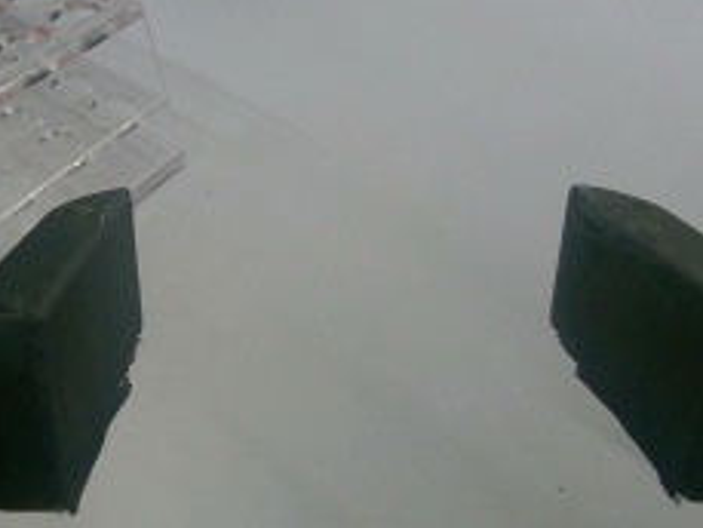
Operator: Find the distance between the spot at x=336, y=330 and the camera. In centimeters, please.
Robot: 21.6 cm
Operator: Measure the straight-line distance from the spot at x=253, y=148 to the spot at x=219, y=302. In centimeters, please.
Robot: 7.6 cm
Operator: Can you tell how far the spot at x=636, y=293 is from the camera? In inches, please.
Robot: 3.4 in
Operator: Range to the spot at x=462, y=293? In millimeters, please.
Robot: 224 mm
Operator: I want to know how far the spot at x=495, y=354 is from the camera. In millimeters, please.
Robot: 210 mm
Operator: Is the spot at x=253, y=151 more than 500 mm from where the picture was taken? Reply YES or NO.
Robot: NO
